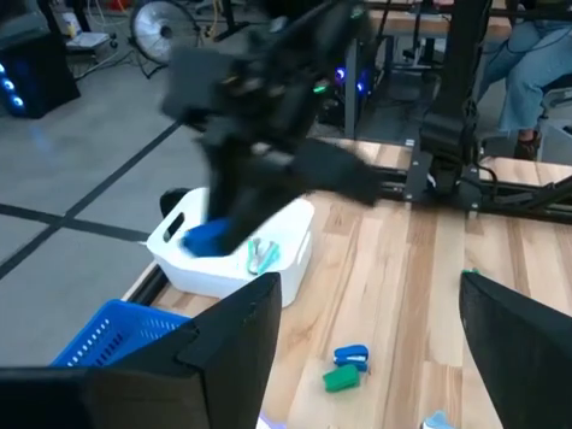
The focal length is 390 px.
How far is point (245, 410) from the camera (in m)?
0.077
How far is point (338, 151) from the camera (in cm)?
23.0
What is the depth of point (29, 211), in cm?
203.0
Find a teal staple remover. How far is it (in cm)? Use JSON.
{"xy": [264, 248], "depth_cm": 57.6}
